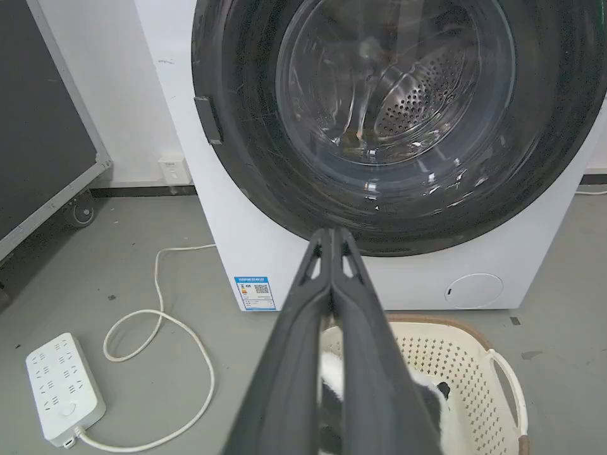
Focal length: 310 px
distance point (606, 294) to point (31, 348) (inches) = 52
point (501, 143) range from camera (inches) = 15
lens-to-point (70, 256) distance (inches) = 40
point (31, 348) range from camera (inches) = 30
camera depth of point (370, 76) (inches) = 16
